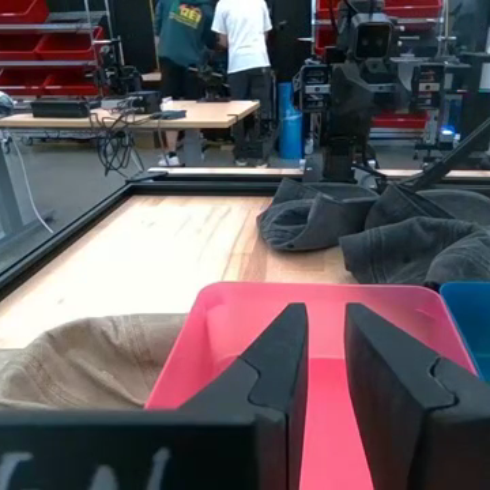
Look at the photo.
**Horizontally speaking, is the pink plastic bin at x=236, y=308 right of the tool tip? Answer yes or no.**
no

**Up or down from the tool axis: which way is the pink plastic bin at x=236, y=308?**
down

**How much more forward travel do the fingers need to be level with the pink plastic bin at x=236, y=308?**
23.0 cm

